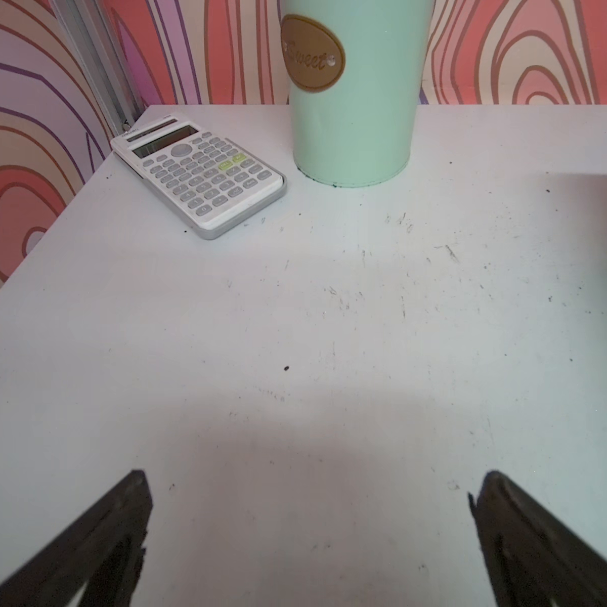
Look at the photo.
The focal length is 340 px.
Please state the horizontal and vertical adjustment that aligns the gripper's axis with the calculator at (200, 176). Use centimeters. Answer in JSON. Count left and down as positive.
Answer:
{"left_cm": 9.0, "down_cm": -4.6}
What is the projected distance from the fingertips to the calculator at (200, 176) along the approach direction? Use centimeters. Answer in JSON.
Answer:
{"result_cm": 22.6}
